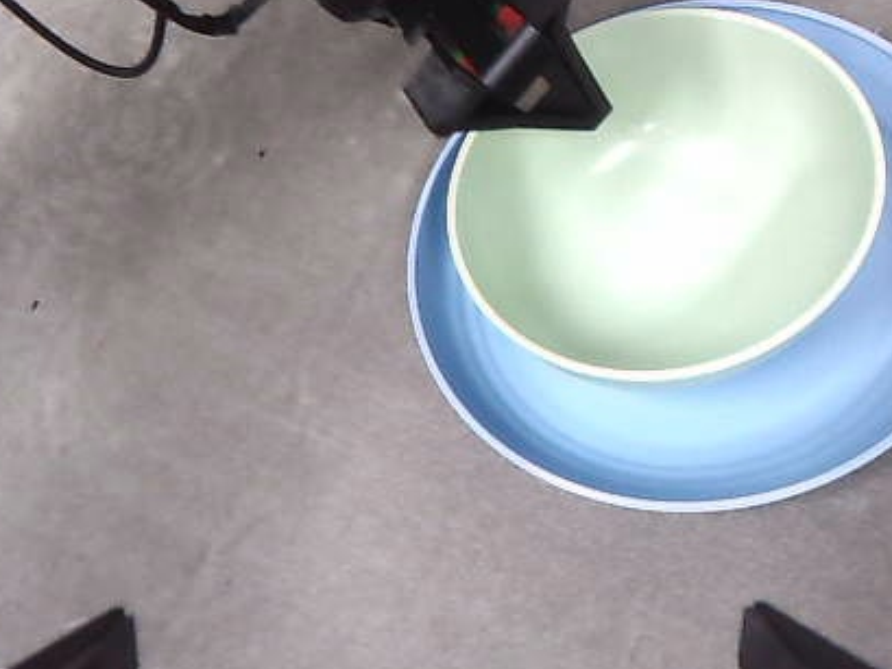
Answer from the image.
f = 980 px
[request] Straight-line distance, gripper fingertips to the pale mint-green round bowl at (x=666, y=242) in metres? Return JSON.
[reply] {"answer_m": 0.270}
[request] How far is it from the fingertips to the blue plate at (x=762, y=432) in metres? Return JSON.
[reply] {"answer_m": 0.235}
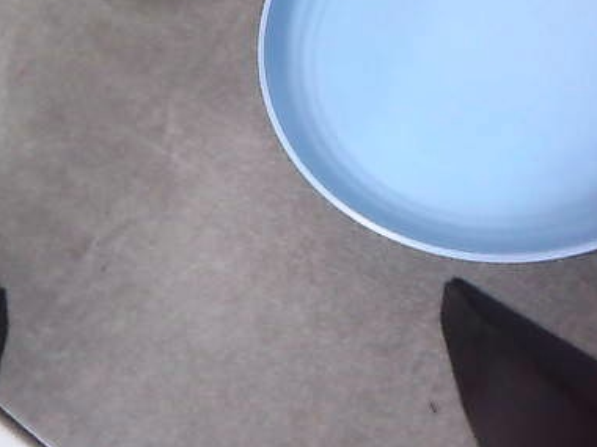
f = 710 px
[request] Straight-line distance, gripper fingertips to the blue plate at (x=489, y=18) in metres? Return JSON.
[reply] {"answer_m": 0.242}
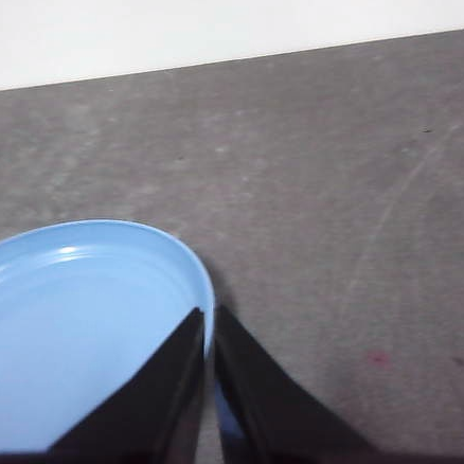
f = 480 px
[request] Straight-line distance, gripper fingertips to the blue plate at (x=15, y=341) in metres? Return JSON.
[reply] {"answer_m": 0.196}
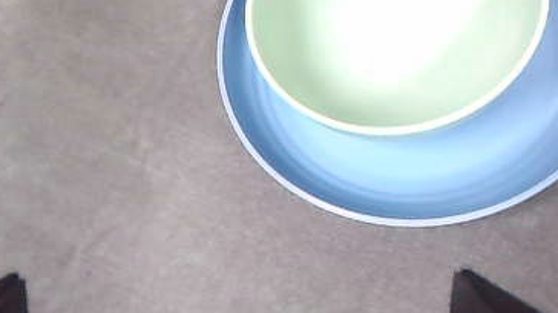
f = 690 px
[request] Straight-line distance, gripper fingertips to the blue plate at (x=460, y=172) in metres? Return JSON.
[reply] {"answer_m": 0.237}
